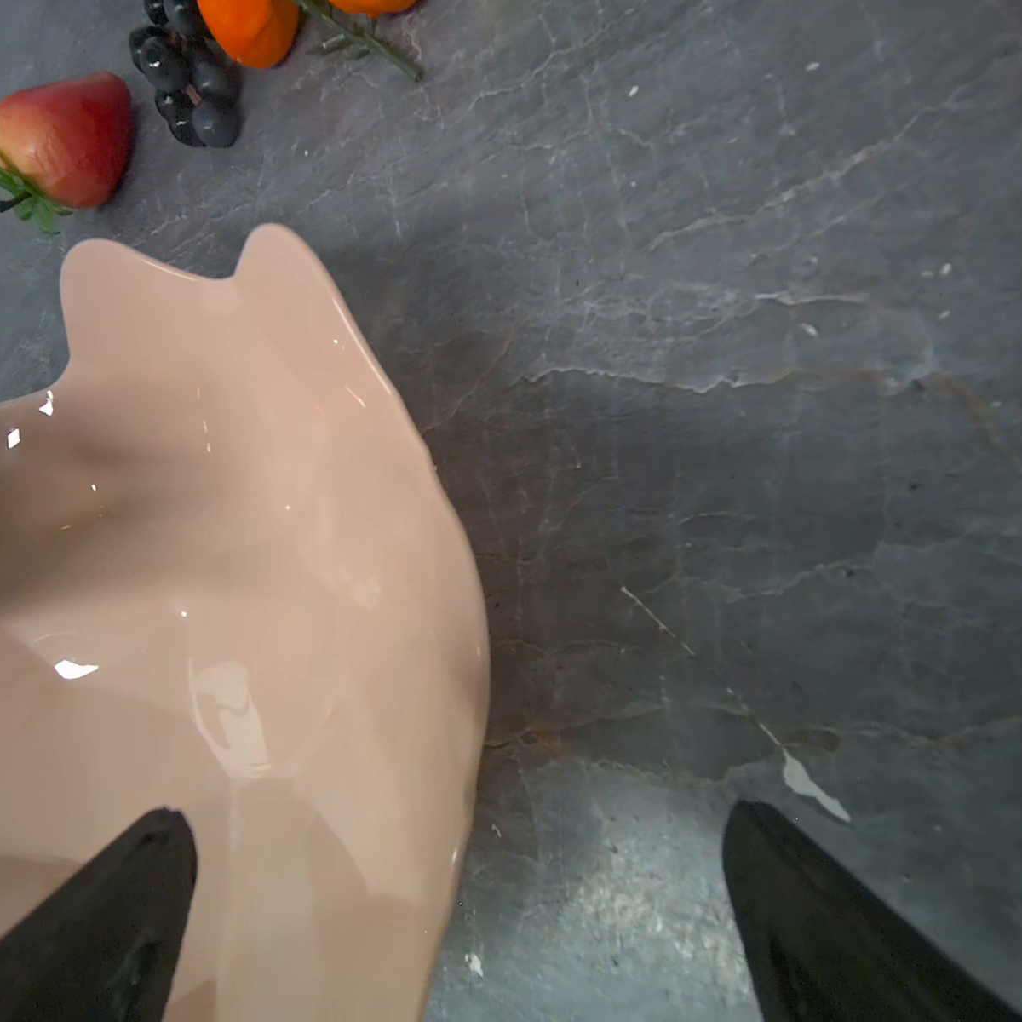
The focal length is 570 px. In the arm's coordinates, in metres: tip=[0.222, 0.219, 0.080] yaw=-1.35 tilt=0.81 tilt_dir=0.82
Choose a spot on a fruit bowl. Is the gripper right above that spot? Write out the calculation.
Fruit bowl: at (222, 654)
Spot straight below the gripper: (586, 746)
Error right in the image ≈ -0.134 m
Error up in the image ≈ 0.021 m
Image right, in the arm's axes = (cos(yaw), sin(yaw)) = (cos(-1.35), sin(-1.35)) = (0.219, -0.976)
Image up, in the arm's axes = (-sin(yaw), cos(yaw)) = (0.976, 0.219)
Move = error right × image right + error up × image up = -0.134 × (0.219, -0.976) + 0.021 × (0.976, 0.219) = (-0.009, 0.135) m
New position = tip + move = (0.222, 0.219) + (-0.009, 0.135) = (0.213, 0.354) m
Length of the move = √((-0.009)² + 0.135²) = 0.135 m
Lined up (within 0.02 m)? 0.135 ≥ 0.02, so no
